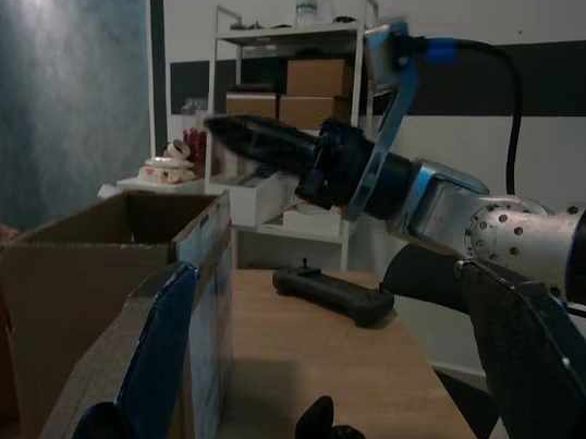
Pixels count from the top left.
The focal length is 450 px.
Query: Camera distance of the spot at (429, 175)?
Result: 30.9 cm
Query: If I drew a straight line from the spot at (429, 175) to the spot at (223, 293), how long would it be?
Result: 23.2 cm
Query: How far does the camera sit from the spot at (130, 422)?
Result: 6.6 cm
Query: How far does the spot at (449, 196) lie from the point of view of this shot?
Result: 30.5 cm
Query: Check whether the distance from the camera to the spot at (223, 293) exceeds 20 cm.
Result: Yes
